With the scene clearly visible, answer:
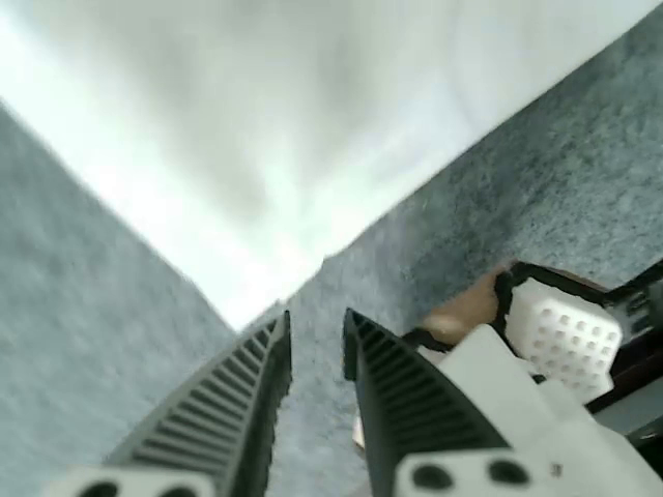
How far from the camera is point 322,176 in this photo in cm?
15.2

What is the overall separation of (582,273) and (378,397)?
15.5 cm

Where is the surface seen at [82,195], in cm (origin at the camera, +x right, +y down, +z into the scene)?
(-7.3, -1.6, 14.0)

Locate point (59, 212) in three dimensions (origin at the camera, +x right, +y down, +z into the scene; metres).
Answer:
(-0.081, -0.011, 0.141)

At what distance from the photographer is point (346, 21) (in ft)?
0.43

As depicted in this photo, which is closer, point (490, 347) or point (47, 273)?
point (47, 273)

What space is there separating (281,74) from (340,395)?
13.8cm

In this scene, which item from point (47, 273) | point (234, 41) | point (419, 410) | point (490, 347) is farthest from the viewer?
point (490, 347)

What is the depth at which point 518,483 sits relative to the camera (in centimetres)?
7.3

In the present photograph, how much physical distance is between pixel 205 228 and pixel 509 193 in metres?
0.11

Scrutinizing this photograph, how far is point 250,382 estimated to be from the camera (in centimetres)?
9.9

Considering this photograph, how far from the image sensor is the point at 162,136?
0.442 feet

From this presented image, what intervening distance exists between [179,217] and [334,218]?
5.1cm

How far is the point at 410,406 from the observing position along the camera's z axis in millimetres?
92

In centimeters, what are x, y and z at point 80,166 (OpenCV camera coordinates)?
(-7.1, -2.4, 13.4)

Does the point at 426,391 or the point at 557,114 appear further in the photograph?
the point at 557,114

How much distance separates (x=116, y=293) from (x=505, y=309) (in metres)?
0.16

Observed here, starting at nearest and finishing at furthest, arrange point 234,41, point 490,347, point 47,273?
point 234,41
point 47,273
point 490,347

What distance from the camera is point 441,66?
14.2 cm

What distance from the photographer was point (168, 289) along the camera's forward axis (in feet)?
0.54

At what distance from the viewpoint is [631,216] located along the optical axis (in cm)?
19.7

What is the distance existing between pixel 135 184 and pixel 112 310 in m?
0.05

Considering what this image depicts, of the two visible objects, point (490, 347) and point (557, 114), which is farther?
point (490, 347)
